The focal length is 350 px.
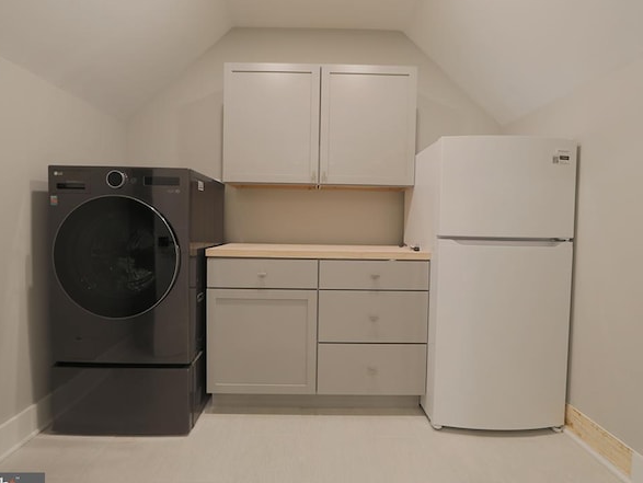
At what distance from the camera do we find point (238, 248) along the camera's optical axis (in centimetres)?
191

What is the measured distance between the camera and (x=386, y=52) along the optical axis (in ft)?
7.84

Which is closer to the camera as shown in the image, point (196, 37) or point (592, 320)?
point (592, 320)

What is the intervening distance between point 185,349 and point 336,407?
894mm

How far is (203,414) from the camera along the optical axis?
1845 mm

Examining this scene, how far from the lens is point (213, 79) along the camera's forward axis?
7.73 ft

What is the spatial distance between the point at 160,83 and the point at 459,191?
2.01 meters

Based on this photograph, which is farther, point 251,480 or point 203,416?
point 203,416

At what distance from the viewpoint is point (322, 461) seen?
1.51 m

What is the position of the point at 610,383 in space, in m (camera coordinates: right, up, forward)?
(1.23, -0.61, 1.53)

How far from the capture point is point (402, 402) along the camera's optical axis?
6.43 feet

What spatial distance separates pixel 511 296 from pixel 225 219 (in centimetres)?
175

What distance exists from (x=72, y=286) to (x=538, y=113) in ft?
8.50

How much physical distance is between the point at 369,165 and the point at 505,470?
5.25 feet

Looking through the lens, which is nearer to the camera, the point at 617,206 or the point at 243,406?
the point at 617,206

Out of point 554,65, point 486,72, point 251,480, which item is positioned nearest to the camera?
point 251,480

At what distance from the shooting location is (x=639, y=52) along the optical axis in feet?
4.50

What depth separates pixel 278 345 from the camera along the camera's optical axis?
1831mm

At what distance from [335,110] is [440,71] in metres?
0.92

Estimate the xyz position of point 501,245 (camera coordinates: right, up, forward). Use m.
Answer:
(0.85, -0.02, 1.67)

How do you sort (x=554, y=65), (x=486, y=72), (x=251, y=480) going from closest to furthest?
(x=251, y=480)
(x=554, y=65)
(x=486, y=72)

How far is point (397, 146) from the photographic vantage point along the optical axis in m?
2.06

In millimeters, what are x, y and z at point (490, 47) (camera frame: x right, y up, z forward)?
(914, 1054, 1906)
